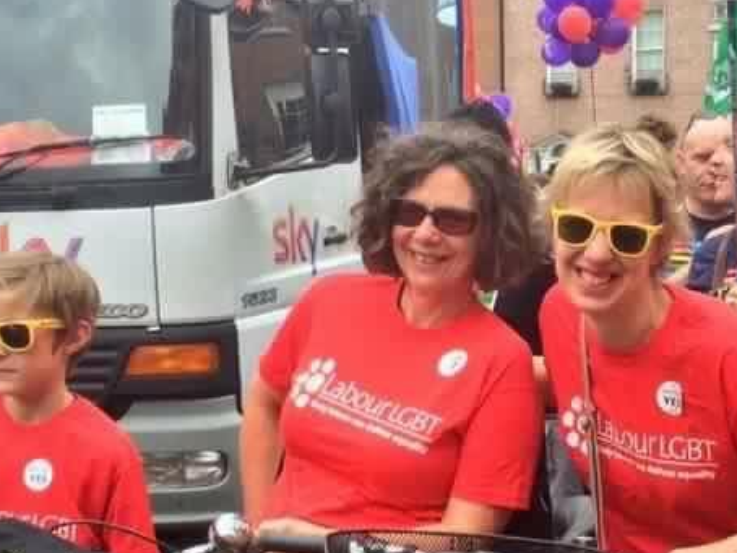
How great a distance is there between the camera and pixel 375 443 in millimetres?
2549

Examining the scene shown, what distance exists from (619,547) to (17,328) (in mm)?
1241

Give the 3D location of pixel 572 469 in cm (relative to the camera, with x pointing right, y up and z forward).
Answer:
(41, -39, 276)

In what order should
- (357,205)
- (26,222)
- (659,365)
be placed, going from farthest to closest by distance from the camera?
(26,222)
(357,205)
(659,365)

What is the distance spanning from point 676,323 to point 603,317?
5.1 inches

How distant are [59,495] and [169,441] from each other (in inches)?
102

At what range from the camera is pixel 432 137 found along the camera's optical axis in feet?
9.25

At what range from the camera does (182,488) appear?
541 centimetres

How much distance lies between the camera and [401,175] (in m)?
2.77

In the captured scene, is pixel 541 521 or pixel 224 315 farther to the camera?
pixel 224 315

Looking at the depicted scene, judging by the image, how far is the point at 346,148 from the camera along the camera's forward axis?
622 cm

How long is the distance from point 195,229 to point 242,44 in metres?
0.79

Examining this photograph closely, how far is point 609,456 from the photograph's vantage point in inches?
97.1

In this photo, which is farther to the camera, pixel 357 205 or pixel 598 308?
pixel 357 205

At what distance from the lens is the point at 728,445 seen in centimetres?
237

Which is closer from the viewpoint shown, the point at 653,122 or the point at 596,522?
the point at 596,522

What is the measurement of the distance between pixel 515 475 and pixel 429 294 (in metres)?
0.41

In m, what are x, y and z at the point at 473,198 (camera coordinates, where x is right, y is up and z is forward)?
(0.20, 0.15, 2.70)

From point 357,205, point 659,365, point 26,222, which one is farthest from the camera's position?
point 26,222

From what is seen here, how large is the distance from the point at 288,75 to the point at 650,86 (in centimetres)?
3467

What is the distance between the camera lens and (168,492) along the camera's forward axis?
5.40 m

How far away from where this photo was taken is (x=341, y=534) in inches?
80.2

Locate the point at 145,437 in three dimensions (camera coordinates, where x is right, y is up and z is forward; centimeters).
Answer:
(-85, -61, 536)
